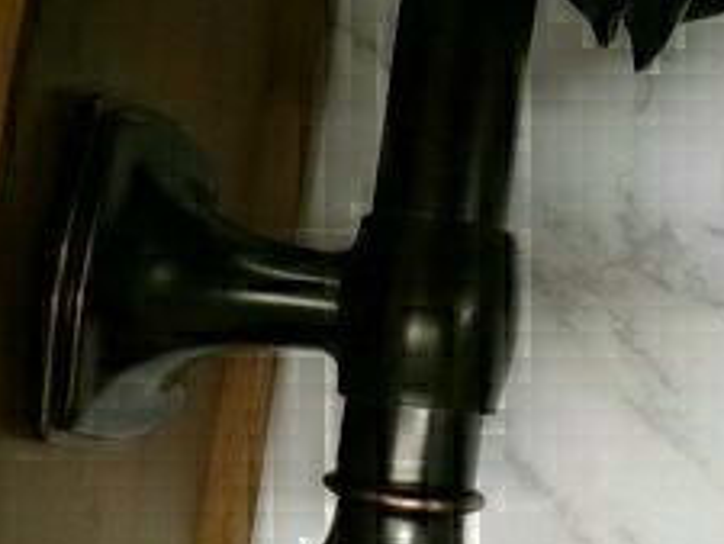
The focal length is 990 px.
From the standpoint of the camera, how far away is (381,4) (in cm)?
23.0

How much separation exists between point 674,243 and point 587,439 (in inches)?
1.86

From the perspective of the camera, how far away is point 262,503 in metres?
0.229

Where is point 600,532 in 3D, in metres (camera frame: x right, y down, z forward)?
(0.052, 0.056, 0.216)

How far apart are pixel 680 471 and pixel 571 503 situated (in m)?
0.025

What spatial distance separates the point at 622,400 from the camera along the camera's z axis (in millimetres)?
217

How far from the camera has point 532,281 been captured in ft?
0.729

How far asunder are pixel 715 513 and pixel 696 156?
7.7cm

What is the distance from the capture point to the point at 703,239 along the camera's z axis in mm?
215

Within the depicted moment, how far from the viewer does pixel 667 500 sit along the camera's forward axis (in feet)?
0.700

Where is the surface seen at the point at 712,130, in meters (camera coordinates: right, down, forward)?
(0.078, -0.032, 0.216)

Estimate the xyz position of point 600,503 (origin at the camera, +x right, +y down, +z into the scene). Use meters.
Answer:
(0.052, 0.050, 0.216)

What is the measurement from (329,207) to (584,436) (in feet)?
0.252

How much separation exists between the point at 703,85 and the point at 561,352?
0.068 m

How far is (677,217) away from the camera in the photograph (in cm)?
21.6

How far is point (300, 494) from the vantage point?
0.748 ft

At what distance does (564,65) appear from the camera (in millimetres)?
224
